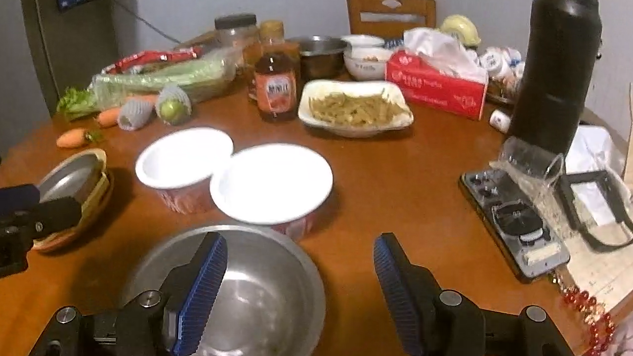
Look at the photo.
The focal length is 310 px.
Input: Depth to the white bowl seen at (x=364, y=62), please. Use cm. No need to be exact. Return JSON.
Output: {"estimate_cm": 54}
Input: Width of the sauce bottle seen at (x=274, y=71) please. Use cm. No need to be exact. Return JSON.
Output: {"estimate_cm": 6}
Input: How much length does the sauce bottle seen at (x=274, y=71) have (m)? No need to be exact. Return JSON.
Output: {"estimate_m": 0.11}
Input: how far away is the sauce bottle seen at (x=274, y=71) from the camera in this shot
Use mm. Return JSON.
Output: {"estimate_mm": 424}
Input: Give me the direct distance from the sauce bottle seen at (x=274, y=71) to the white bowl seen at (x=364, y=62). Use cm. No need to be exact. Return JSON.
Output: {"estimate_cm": 20}
